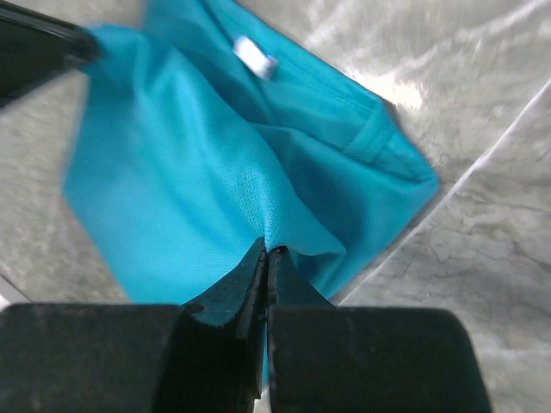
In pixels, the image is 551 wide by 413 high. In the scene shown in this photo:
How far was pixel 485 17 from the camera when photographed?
0.469 ft

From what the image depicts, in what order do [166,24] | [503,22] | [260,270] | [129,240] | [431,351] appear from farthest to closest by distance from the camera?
[129,240] > [166,24] > [503,22] > [260,270] > [431,351]

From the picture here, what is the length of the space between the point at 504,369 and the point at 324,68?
17.5cm

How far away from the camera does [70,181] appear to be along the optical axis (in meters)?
0.281

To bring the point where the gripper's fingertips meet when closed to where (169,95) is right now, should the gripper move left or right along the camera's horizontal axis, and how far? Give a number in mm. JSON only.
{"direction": "left", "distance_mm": 57}

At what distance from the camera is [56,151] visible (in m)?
0.340

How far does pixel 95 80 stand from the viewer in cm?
21.6

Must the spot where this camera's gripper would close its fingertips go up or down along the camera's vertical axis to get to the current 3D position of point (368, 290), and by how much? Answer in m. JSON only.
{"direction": "down", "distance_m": 0.030}

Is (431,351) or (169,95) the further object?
(169,95)

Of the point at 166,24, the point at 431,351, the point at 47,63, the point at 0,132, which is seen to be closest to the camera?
the point at 431,351

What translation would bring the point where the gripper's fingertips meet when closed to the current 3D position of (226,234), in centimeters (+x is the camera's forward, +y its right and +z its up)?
(4.3, -2.6, 0.2)

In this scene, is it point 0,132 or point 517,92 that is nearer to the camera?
point 517,92

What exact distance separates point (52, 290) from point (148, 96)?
32.5 centimetres

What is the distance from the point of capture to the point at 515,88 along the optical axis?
0.464 feet

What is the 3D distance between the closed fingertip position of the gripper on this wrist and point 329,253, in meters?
0.033

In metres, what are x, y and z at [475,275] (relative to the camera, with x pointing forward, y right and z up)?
(0.161, 0.093, -0.034)

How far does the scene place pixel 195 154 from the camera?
183mm

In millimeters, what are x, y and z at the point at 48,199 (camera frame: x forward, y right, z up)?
(363, -254, 6)

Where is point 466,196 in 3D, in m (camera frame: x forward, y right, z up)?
(0.158, 0.086, 0.004)

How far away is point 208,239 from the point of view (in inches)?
8.11

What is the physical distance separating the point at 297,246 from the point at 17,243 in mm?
445

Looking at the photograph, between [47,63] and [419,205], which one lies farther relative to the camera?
[47,63]

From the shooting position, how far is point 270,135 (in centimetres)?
18.9

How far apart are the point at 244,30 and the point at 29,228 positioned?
36.9cm

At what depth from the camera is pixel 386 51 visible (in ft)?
0.542

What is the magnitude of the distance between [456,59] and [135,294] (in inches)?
10.38

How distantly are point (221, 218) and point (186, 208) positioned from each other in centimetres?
3.3
